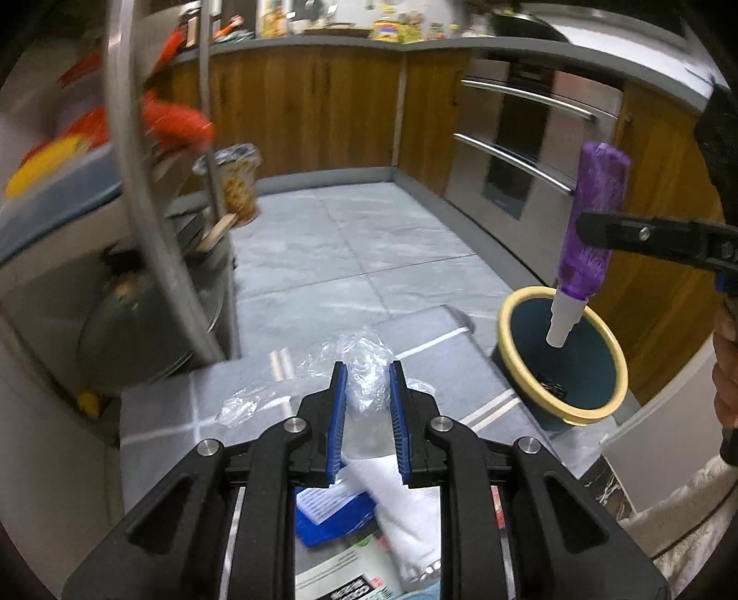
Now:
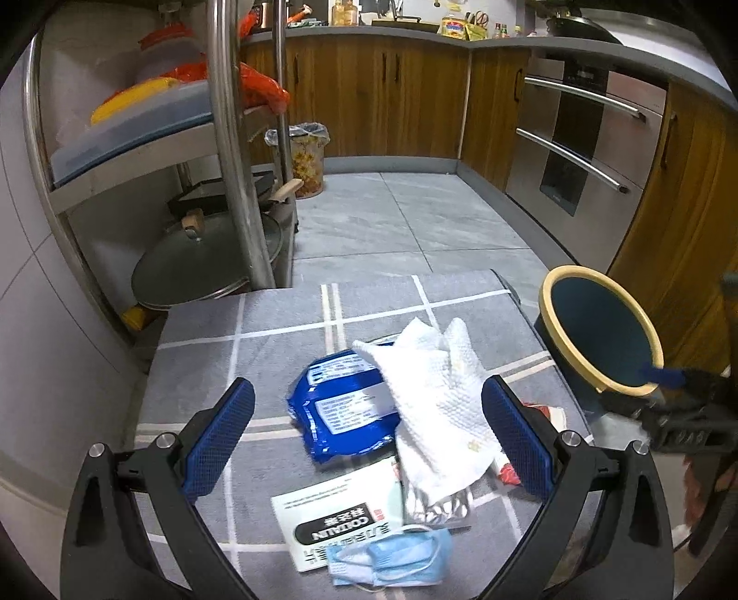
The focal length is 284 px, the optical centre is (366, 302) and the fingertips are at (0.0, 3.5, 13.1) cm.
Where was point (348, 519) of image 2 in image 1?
[351, 590]
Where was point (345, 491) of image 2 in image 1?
[342, 568]
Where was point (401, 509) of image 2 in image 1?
[396, 574]
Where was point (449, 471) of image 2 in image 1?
[431, 537]
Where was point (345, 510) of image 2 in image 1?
[347, 584]
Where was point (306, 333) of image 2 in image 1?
[265, 413]
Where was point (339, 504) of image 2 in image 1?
[340, 580]
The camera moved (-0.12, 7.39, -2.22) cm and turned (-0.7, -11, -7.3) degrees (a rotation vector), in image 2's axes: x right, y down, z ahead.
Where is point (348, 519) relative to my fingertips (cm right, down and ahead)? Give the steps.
In image 1: (351, 590)
Lens distortion: too large to triangulate
Depth ≈ 17.3 cm
Right of the camera ≈ -1.4 cm
Down from the camera ≈ 16.8 cm
Offset = (right, down, depth) − fingertips = (-1.4, 16.8, 17.3) − (0.0, 3.5, 13.1) = (-1.4, 13.3, 4.2) cm
Is that point where the fingertips would close? no
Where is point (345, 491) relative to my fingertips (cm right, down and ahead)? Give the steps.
In image 1: (342, 568)
Lens distortion: too large to triangulate
Depth ≈ 19.1 cm
Right of the camera ≈ -1.7 cm
Down from the camera ≈ 15.2 cm
Offset = (right, down, depth) − fingertips = (-1.7, 15.2, 19.1) − (0.0, 3.5, 13.1) = (-1.7, 11.7, 6.0) cm
Is that point where the fingertips would close? no
